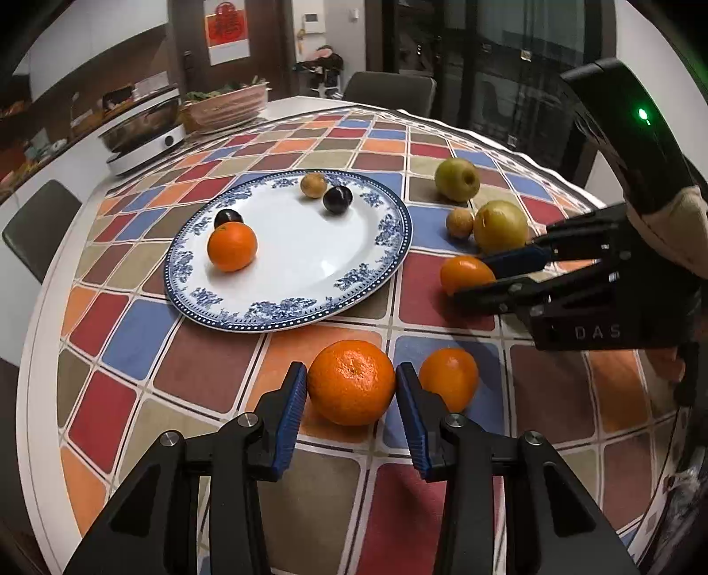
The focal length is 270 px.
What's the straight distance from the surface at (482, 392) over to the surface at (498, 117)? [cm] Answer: about 152.3 cm
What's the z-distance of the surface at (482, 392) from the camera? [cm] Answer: about 13.6 cm
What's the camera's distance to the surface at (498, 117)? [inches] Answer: about 40.7 in
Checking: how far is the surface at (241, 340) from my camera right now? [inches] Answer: about 6.5 in
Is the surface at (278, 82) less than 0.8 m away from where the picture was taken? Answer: nope
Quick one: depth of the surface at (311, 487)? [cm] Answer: about 10.8 cm
